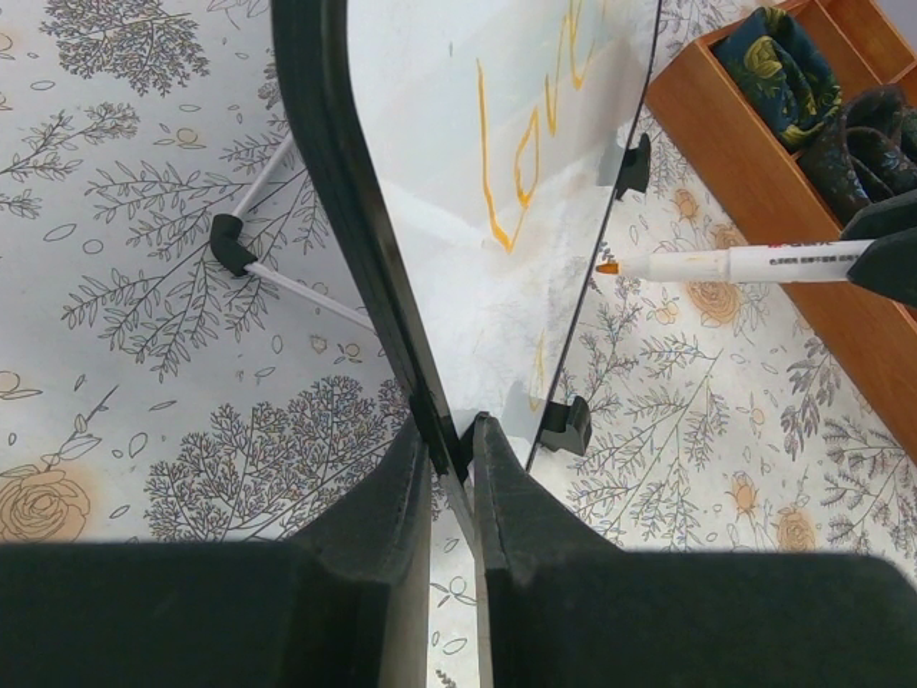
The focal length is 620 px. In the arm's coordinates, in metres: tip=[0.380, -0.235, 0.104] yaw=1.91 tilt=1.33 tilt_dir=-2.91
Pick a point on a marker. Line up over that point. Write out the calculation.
Marker: pixel (788, 261)
Spot straight below the gripper: (353, 500)
Error right in the image ≈ 0.075 m
Error up in the image ≈ 0.041 m
Image right, in the arm's axes = (cos(yaw), sin(yaw)) = (cos(1.91), sin(1.91)) = (-0.333, 0.943)
Image up, in the arm's axes = (-sin(yaw), cos(yaw)) = (-0.943, -0.333)
Move = error right × image right + error up × image up = 0.075 × (-0.333, 0.943) + 0.041 × (-0.943, -0.333) = (-0.064, 0.057) m
New position = tip + move = (0.380, -0.235) + (-0.064, 0.057) = (0.316, -0.178) m
Distance to move = √((-0.064)² + 0.057²) = 0.086 m
Lined up already (within 0.02 m)? 0.086 ≥ 0.02, so no
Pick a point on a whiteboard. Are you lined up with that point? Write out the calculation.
Whiteboard: pixel (497, 82)
Spot straight below the gripper: (353, 500)
Error right in the image ≈ -0.016 m (measured parallel to the ground, though from here the point appears right of the landing spot)
Error up in the image ≈ 0.050 m
Image right, in the arm's axes = (cos(yaw), sin(yaw)) = (cos(1.91), sin(1.91)) = (-0.333, 0.943)
Image up, in the arm's axes = (-sin(yaw), cos(yaw)) = (-0.943, -0.333)
Move = error right × image right + error up × image up = -0.016 × (-0.333, 0.943) + 0.050 × (-0.943, -0.333) = (-0.042, -0.032) m
New position = tip + move = (0.380, -0.235) + (-0.042, -0.032) = (0.338, -0.267) m
Distance to move = √((-0.042)² + (-0.032)²) = 0.053 m
Lined up (within 0.02 m)? 0.053 ≥ 0.02, so no
